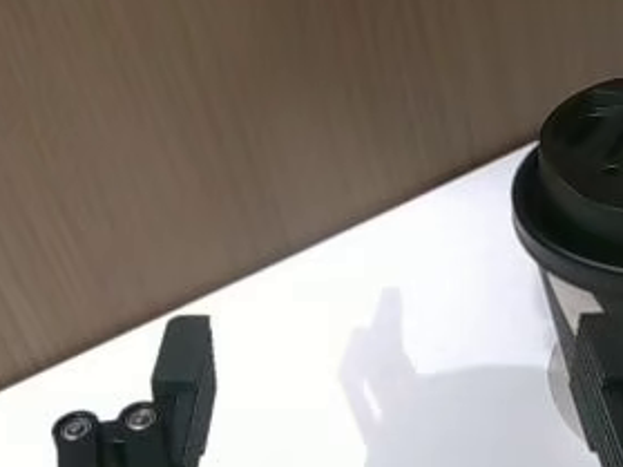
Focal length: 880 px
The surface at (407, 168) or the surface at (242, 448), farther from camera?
surface at (407, 168)
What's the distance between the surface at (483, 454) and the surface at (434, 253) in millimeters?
115
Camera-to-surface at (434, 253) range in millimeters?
389
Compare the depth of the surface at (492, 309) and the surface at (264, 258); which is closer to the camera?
surface at (492, 309)
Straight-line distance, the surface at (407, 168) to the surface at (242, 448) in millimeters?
170
